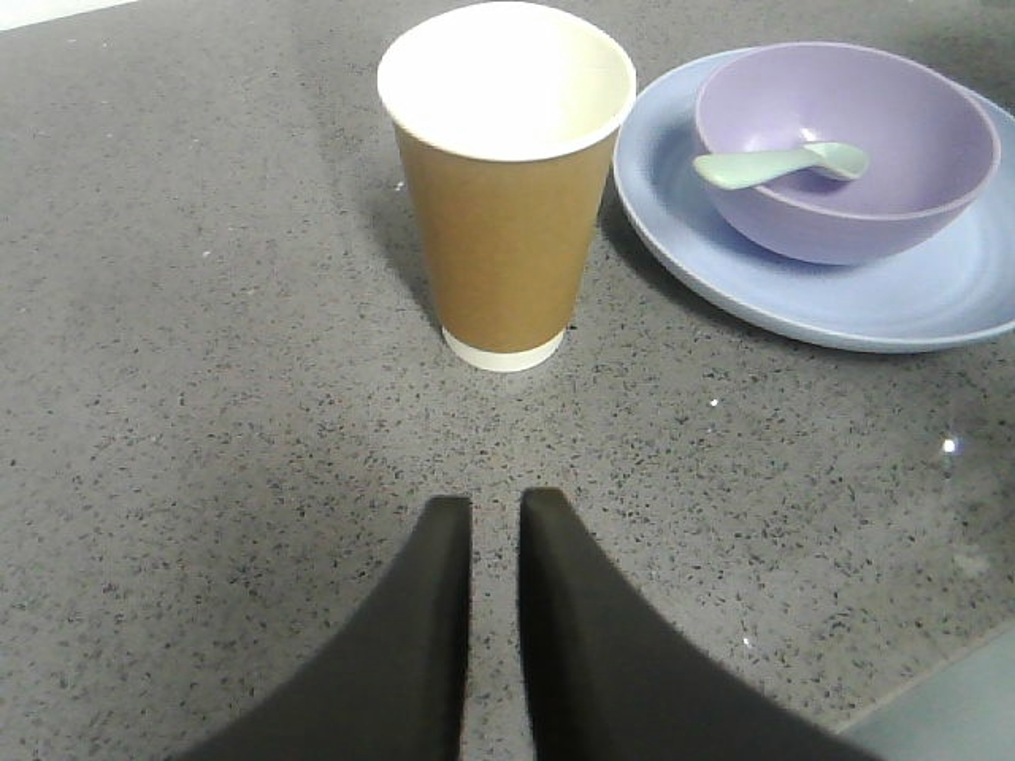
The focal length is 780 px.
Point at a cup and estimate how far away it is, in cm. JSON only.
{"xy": [509, 95], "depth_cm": 30.9}
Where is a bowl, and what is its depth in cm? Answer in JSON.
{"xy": [790, 94], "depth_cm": 41.6}
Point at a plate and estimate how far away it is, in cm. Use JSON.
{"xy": [942, 294], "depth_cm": 36.5}
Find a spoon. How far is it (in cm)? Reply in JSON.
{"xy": [836, 159], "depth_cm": 40.5}
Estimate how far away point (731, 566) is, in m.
0.294
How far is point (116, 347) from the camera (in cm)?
36.4
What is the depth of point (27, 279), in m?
0.394
